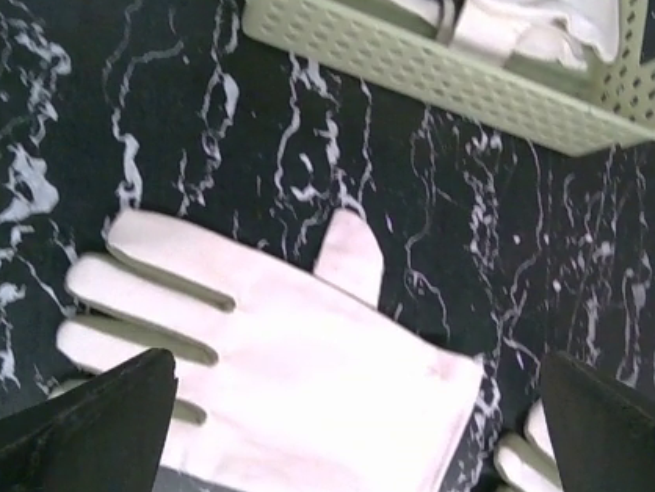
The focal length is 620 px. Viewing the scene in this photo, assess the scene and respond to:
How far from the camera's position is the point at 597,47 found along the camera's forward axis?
0.45 meters

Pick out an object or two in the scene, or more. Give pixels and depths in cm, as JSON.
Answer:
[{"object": "basket", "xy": [560, 116], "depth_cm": 40.6}]

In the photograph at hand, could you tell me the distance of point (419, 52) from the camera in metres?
0.36

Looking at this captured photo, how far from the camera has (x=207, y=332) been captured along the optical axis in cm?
36.9

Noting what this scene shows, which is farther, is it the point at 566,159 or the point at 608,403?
the point at 566,159

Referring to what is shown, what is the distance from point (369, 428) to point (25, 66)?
299mm

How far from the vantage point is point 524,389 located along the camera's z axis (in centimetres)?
43.9

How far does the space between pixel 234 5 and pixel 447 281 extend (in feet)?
0.76

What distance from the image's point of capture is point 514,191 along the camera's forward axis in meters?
0.46

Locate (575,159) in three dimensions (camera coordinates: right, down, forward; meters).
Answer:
(0.195, -0.068, 0.476)

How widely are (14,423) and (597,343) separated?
45.0 cm

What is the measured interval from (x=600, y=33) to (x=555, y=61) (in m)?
0.04

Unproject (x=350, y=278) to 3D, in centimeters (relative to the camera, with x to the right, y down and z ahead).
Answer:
(1.5, 2.1, 40.1)

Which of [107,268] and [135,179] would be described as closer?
[107,268]

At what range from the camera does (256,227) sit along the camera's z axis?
396 millimetres

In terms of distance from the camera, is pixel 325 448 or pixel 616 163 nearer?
pixel 325 448

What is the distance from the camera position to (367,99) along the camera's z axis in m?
0.43

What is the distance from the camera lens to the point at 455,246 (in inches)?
17.17
